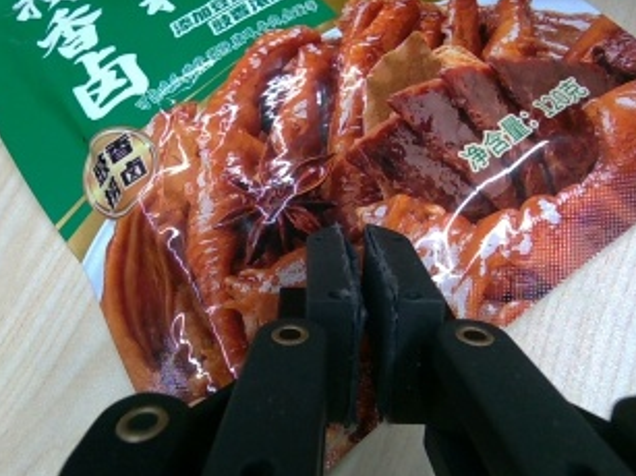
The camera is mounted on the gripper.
I want to know how far the surface at (150, 79) is from the camera.
=> 13.1cm
What's the spatial distance between the surface at (378, 27) and the surface at (380, 164)?
=> 4.4cm
i need the depth for the surface at (378, 27)
=> 12.7cm
How far does the surface at (380, 164) lie from the point of view of this shot?
=> 11.2cm
